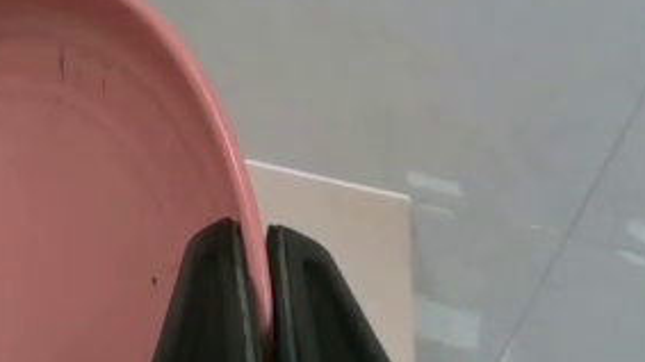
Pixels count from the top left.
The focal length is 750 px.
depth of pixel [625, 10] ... 66 cm
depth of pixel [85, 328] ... 14 cm
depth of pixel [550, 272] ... 78 cm
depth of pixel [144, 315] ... 14 cm
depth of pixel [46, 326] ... 15 cm
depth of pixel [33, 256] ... 15 cm
